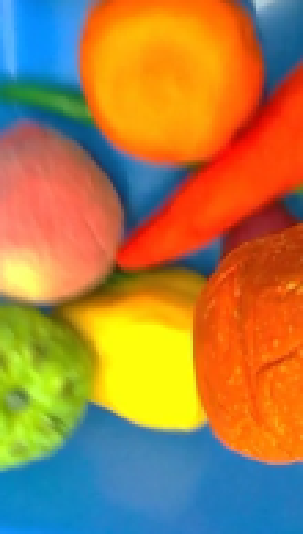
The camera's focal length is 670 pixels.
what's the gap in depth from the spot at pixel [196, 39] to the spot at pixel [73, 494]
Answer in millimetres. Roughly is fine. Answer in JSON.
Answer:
{"answer_mm": 68}
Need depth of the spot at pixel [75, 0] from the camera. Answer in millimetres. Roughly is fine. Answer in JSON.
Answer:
{"answer_mm": 295}
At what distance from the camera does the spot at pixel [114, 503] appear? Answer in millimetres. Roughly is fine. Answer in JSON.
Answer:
{"answer_mm": 309}
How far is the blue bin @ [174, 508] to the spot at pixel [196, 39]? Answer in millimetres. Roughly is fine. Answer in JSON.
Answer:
{"answer_mm": 203}
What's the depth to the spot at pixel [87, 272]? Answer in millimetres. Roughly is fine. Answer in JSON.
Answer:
{"answer_mm": 297}
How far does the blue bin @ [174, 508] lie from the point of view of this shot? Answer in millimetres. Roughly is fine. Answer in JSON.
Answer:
{"answer_mm": 307}
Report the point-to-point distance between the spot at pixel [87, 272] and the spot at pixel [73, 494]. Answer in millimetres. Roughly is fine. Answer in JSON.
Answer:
{"answer_mm": 104}
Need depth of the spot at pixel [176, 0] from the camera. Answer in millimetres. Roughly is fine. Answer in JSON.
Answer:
{"answer_mm": 244}
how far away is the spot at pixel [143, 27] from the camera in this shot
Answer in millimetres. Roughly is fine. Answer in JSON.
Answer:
{"answer_mm": 246}
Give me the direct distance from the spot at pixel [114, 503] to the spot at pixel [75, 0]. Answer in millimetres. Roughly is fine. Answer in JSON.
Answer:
{"answer_mm": 222}
